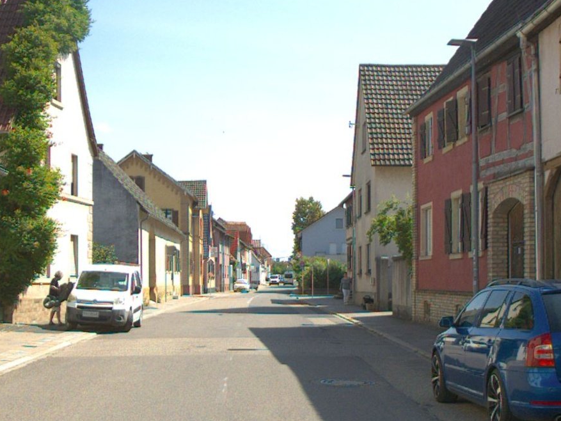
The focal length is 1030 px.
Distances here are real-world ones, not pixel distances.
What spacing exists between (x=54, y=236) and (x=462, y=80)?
11950 mm

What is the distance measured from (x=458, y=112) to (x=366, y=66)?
2211 centimetres

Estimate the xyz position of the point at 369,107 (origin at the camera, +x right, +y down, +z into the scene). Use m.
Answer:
(3.95, -4.37, 46.56)

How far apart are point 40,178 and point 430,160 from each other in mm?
11289

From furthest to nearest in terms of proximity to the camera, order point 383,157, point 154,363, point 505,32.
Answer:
point 383,157 > point 505,32 > point 154,363

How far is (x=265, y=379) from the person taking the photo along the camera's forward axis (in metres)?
14.4

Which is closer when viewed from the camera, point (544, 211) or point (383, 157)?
point (544, 211)

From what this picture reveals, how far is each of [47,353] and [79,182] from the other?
1655 cm

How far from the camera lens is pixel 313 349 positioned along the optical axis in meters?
20.4

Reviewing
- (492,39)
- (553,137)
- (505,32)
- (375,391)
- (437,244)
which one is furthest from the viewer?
(437,244)

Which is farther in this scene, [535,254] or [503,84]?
[503,84]

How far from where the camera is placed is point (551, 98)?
19.9 metres

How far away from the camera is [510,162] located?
891 inches

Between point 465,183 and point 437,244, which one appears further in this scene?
point 437,244

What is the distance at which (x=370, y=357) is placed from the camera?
18.9 metres

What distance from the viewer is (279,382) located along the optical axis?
555 inches

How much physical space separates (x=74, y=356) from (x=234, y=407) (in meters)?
8.15

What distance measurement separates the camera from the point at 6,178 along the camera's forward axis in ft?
94.2

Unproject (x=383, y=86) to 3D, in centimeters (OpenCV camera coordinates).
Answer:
(468, -534, 4759)

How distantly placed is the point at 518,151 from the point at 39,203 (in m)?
14.5

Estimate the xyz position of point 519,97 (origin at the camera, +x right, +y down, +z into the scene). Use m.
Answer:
(4.99, -2.24, 22.02)

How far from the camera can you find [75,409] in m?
11.4

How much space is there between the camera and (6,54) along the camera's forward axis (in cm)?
3070
